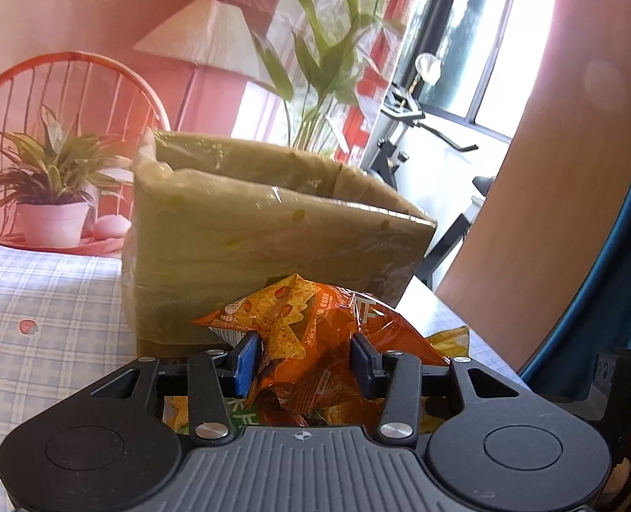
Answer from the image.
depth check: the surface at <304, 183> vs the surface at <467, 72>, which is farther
surface at <467, 72>
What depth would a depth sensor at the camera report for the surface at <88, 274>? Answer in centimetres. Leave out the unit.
36.3
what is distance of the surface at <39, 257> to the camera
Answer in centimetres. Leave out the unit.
34.4
